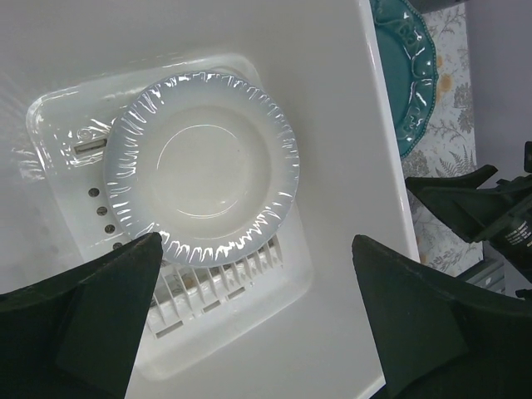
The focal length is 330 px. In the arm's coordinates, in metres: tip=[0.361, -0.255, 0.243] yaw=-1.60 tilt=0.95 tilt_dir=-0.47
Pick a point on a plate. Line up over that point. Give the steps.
Plate: pixel (202, 157)
Going straight down, the gripper lands at: (159, 212)
Error right in the image ≈ 0.042 m
Error up in the image ≈ 0.054 m
Image right, in the arm's axes = (cos(yaw), sin(yaw)) = (cos(-1.60), sin(-1.60)) = (-0.029, -1.000)
Image up, in the arm's axes = (-sin(yaw), cos(yaw)) = (1.000, -0.029)
Move = error right * image right + error up * image up = 0.042 * (-0.029, -1.000) + 0.054 * (1.000, -0.029) = (0.053, -0.044) m
New position = tip + move = (0.361, -0.255) + (0.053, -0.044) = (0.414, -0.299) m
Distance to move = sqrt(0.053^2 + (-0.044)^2) = 0.069 m
Lined up before the move (within 0.02 m)? 0.069 >= 0.02, so no
